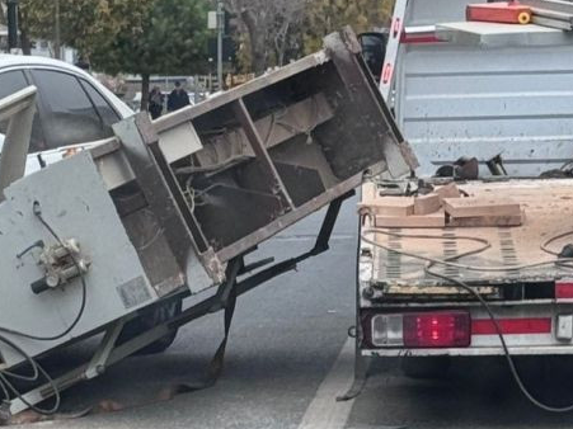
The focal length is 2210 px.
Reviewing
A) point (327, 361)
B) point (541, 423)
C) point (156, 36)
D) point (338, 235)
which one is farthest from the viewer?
point (156, 36)

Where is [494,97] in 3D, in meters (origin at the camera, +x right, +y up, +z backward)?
(1.24, 0.70, -13.28)

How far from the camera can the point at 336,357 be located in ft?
39.0

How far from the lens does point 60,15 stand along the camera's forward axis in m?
55.8

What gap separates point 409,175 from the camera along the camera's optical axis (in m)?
10.4

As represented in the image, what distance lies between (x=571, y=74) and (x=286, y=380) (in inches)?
131

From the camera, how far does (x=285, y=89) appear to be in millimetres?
10015

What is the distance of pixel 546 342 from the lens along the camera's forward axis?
9111mm

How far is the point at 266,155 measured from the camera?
9.70 metres

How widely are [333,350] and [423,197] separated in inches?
47.8

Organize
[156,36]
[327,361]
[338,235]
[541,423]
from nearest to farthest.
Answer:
1. [541,423]
2. [327,361]
3. [338,235]
4. [156,36]

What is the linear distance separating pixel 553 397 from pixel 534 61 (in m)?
3.78

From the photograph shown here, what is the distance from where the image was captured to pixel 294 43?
77695 millimetres

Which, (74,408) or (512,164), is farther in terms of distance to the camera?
(512,164)

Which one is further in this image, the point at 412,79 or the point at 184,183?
the point at 412,79

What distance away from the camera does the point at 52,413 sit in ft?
32.7

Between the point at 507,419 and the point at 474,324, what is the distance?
753 mm

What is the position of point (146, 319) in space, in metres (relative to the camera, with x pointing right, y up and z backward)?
(-0.69, -0.52, -10.89)

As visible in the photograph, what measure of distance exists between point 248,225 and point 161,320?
109 centimetres

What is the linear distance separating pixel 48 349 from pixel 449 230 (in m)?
2.27

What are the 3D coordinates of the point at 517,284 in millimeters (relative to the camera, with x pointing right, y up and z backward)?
(934, -286, -9054)

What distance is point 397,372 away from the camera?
435 inches

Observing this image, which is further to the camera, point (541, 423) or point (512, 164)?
point (512, 164)
